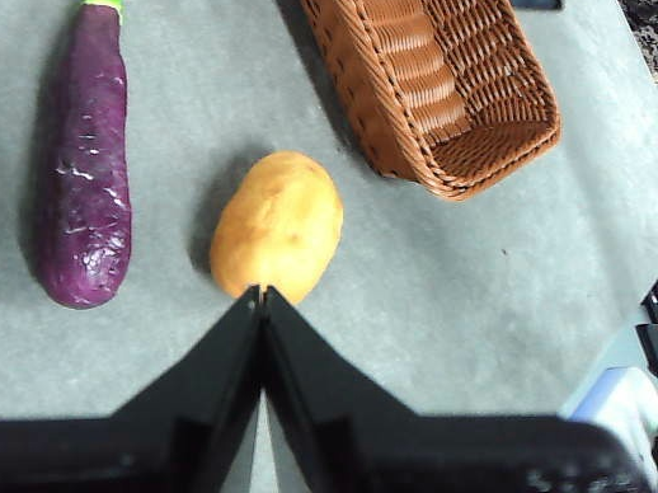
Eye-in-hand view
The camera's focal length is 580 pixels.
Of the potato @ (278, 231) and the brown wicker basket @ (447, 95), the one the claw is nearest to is the potato.
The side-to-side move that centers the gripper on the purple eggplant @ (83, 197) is 7.1 centimeters left.
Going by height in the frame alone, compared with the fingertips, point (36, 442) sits lower.
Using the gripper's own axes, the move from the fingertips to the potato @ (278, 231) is 0.8 centimeters right, 4.1 centimeters down and 13.0 centimeters forward.
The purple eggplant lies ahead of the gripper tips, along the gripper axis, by 9.9 centimeters.
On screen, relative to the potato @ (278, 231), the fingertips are lower.
